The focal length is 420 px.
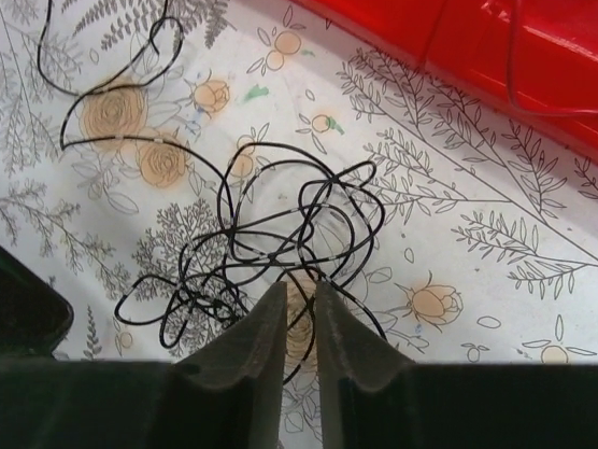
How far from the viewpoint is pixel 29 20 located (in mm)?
247

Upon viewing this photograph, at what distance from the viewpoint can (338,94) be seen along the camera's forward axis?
0.189 m

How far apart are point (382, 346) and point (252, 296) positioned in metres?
0.109

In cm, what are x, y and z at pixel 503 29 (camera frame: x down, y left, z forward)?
(-5.9, -6.2, 12.8)

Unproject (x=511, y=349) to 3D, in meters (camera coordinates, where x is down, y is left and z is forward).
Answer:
(0.048, -0.081, 0.157)

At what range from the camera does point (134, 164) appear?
21.5 cm

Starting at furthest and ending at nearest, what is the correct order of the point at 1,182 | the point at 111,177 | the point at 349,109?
the point at 1,182
the point at 111,177
the point at 349,109

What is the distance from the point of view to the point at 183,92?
21.2 cm

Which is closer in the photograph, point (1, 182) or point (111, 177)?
point (111, 177)

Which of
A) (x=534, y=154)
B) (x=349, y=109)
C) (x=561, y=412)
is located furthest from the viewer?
(x=349, y=109)

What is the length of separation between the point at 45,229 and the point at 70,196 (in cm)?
2.3

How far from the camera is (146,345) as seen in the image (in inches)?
7.96

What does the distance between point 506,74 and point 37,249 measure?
23.5 cm

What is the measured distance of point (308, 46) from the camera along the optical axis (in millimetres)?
195

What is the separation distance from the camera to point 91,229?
0.718ft

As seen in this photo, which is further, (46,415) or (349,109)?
(349,109)

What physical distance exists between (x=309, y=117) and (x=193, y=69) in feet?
0.220

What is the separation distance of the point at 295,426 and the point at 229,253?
8.1 cm

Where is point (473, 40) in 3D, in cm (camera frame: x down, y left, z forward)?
(-5.8, -5.5, 13.4)

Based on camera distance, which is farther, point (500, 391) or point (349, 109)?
point (349, 109)

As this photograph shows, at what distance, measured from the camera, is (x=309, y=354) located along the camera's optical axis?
0.179 m

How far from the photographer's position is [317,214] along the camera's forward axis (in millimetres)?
185

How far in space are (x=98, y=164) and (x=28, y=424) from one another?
214 millimetres
